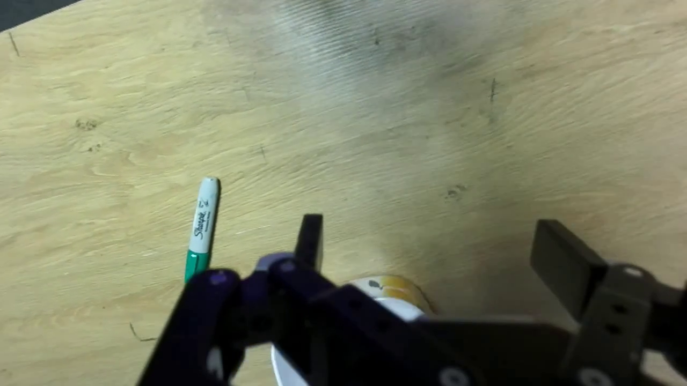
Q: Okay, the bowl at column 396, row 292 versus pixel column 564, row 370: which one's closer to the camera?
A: pixel column 564, row 370
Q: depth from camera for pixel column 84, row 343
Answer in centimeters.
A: 51.1
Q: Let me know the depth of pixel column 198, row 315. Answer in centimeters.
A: 9.3
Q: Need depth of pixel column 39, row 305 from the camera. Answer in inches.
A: 19.8
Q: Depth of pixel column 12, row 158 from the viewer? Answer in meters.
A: 0.457
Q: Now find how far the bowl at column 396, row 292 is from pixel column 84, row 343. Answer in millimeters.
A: 419
